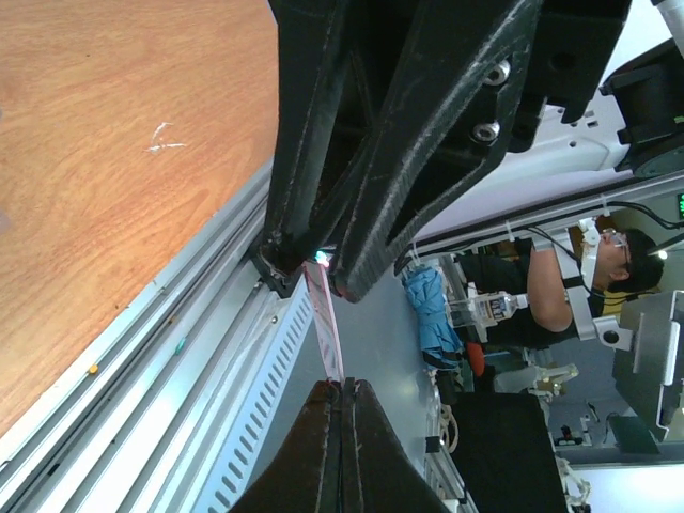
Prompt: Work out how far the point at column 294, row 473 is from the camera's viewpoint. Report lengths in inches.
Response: 2.3 inches.

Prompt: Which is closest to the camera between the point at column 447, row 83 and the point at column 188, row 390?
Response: The point at column 447, row 83.

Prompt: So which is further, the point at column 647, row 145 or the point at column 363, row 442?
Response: The point at column 647, row 145.

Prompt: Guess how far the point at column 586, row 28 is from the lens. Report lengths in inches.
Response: 4.0 inches.

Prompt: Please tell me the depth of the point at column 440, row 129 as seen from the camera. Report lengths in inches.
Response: 3.5 inches.

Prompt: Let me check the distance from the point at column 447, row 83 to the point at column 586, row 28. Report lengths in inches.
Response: 1.8 inches.

